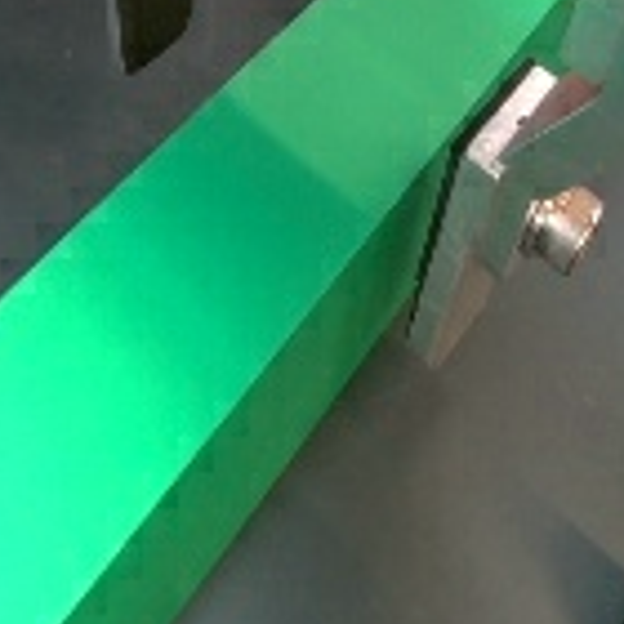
greater camera distance (the spot at (358, 149), the spot at (390, 354)) = spot at (390, 354)
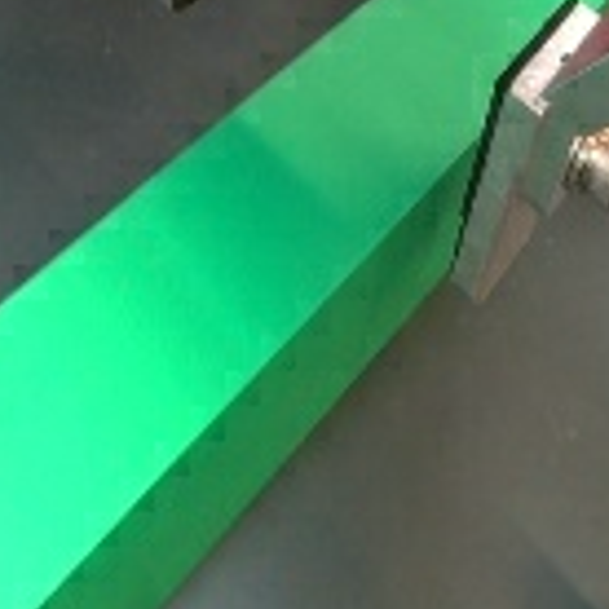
greater camera distance (the spot at (359, 33), the spot at (602, 178)) = spot at (359, 33)
